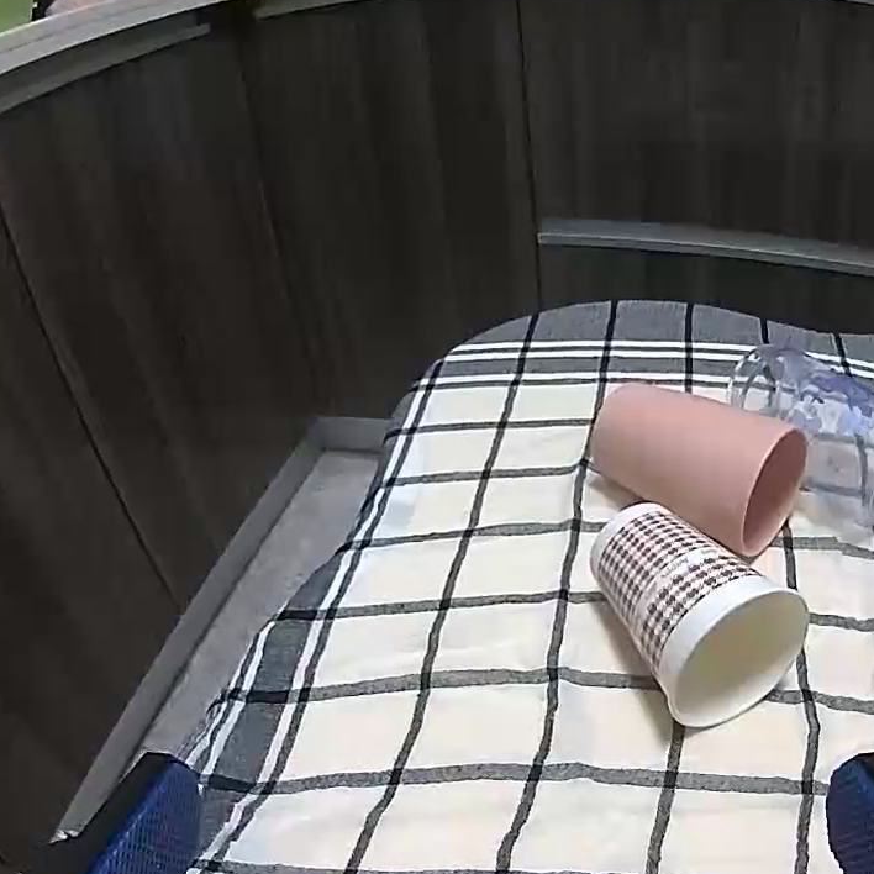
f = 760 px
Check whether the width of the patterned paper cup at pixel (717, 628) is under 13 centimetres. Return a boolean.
True
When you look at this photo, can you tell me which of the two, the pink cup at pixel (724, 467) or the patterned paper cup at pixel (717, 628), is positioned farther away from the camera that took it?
The pink cup.
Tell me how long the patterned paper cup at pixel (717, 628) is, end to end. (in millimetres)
105 millimetres.
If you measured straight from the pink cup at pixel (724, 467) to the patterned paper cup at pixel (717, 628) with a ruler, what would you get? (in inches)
4.2 inches.
